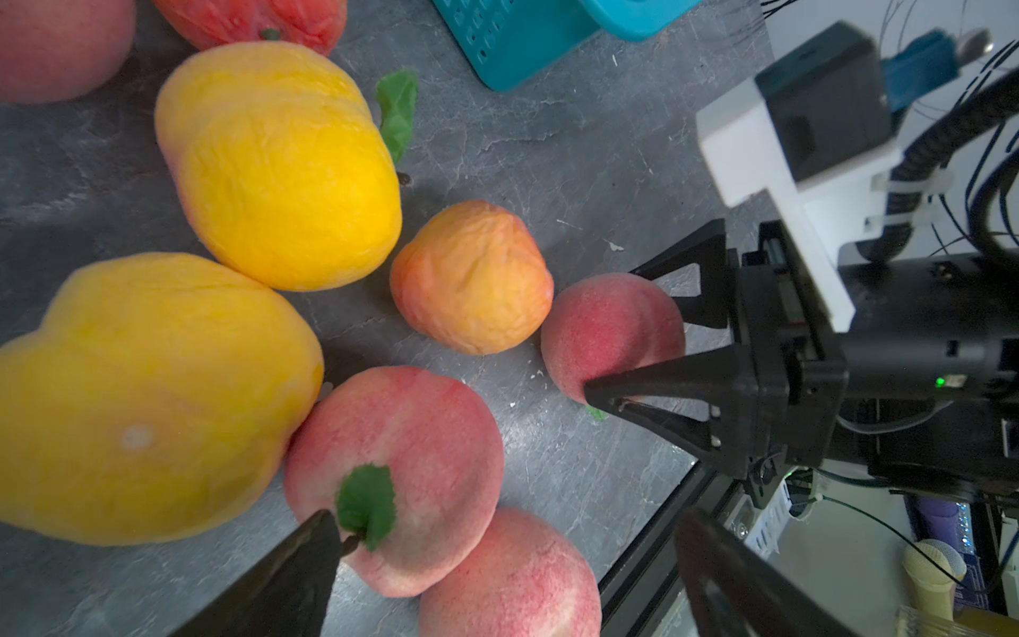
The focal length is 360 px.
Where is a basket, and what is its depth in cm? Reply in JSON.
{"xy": [515, 36], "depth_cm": 17.9}
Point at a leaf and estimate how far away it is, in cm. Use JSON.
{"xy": [398, 87], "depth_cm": 13.9}
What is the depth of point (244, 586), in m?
0.067
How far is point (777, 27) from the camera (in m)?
0.492
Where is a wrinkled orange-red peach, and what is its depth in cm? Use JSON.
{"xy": [468, 277], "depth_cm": 14.3}
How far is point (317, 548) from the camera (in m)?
0.084
